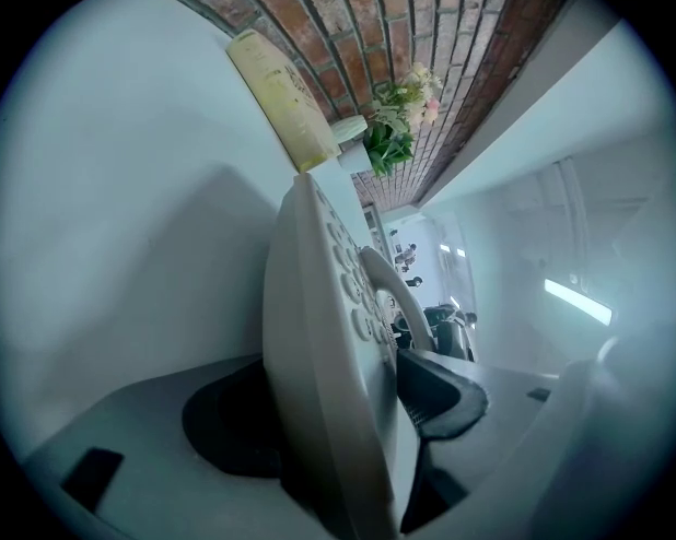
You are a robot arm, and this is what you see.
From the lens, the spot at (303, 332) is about 72 mm away.
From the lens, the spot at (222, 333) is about 74 mm away.
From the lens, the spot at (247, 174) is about 118 mm away.
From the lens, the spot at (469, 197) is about 2341 mm away.
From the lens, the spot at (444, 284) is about 3333 mm away.
